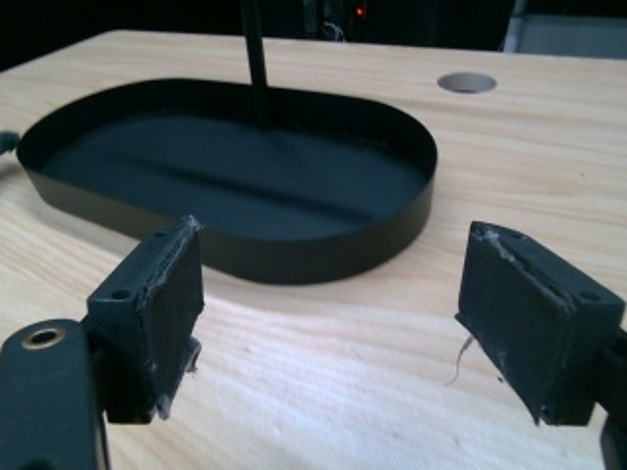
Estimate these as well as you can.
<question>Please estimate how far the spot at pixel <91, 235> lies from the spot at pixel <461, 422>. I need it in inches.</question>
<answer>8.6</answer>
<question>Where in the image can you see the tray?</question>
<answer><324, 255></answer>
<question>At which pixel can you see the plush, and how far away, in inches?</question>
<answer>Plush not visible</answer>
